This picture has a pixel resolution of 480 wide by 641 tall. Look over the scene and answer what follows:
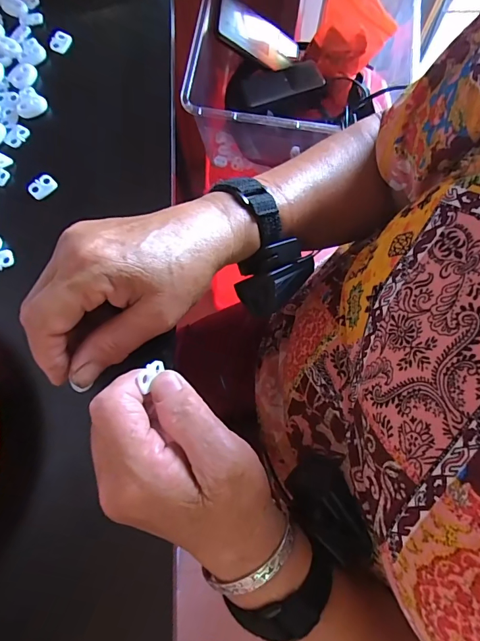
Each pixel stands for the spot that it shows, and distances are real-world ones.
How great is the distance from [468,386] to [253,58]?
0.606 meters

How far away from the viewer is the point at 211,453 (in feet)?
0.589

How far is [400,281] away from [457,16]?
5.556 feet

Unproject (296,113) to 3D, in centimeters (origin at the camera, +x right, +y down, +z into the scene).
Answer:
(9.3, -34.2, 62.7)

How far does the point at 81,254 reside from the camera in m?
0.195

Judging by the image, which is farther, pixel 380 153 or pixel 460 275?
pixel 380 153

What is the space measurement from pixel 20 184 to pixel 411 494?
0.328m

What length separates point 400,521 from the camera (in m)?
0.185

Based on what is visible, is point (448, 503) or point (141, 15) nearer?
point (448, 503)

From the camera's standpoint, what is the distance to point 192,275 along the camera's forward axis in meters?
0.223

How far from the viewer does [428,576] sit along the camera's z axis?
17.1cm

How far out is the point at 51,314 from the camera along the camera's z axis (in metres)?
0.196

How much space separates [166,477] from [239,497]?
36mm

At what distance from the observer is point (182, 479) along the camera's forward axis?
180mm

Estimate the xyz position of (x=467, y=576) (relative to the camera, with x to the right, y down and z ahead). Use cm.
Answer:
(9.3, 10.4, 15.8)

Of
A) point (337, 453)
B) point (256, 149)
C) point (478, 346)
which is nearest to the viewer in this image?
point (478, 346)

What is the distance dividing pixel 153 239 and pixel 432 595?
214 millimetres

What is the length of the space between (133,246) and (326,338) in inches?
5.86

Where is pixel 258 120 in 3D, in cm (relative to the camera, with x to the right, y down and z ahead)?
(2.3, -24.6, 46.9)

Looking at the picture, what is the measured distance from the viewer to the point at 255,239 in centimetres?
25.8

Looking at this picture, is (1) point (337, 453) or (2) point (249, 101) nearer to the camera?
(1) point (337, 453)

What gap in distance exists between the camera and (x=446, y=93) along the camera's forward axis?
0.221 m

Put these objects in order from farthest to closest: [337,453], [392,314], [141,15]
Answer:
1. [141,15]
2. [337,453]
3. [392,314]
